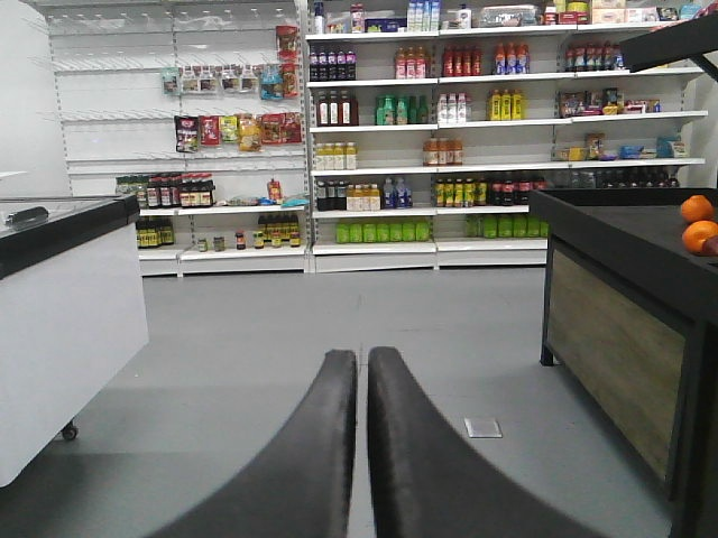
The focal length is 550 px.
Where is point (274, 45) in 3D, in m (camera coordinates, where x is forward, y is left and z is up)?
(3.955, 0.579, 1.463)

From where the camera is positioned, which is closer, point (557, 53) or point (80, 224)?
point (80, 224)

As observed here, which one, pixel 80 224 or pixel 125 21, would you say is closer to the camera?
pixel 80 224

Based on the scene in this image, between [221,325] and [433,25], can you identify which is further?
[433,25]

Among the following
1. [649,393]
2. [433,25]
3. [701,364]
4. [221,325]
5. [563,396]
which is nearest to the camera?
[701,364]

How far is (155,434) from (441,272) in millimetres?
2320

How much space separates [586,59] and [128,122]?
3.238 meters

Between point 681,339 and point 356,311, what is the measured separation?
1.967 meters

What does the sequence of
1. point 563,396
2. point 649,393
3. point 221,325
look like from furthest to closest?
point 221,325, point 563,396, point 649,393

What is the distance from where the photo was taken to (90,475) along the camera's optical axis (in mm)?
1715

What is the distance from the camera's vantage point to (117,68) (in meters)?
4.001

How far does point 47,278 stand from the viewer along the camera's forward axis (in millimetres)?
1326

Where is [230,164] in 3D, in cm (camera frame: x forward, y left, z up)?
(412.8, 93.2, 64.8)

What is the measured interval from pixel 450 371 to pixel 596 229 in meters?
0.980

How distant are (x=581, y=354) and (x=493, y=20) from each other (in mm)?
2450

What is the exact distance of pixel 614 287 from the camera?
1.633m

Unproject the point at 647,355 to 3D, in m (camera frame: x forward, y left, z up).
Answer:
(1.466, -0.765, -0.275)

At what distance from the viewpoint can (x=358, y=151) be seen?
4.084 meters

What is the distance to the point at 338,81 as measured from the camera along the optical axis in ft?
12.254

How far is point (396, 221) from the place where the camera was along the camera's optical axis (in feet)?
13.228

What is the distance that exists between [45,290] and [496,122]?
311.5 centimetres

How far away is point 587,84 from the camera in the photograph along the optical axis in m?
3.890

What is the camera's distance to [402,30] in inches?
146.01
